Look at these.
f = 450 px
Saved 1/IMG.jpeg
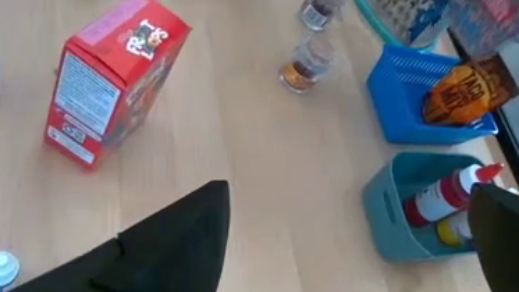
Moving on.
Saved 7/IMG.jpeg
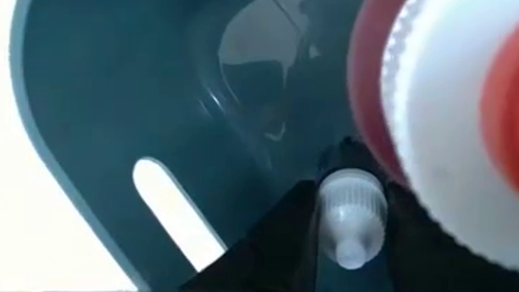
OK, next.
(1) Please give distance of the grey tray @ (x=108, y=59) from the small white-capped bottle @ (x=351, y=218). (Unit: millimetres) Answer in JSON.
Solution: {"value_mm": 59}
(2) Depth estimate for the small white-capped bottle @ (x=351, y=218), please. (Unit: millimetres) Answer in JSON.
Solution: {"value_mm": 92}
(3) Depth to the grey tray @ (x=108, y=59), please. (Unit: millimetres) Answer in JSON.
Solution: {"value_mm": 94}
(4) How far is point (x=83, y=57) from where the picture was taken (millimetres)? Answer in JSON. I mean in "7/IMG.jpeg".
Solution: {"value_mm": 88}
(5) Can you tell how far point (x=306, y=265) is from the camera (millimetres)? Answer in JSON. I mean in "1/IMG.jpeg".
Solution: {"value_mm": 401}
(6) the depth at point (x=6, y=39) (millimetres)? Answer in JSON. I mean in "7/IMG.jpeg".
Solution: {"value_mm": 145}
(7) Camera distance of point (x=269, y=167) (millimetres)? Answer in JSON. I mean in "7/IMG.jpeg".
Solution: {"value_mm": 134}
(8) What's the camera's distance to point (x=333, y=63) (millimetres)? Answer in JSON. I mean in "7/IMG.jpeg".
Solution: {"value_mm": 124}
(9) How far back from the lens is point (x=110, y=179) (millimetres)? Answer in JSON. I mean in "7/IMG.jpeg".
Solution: {"value_mm": 88}
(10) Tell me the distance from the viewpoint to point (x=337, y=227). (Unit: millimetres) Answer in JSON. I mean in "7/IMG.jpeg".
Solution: {"value_mm": 93}
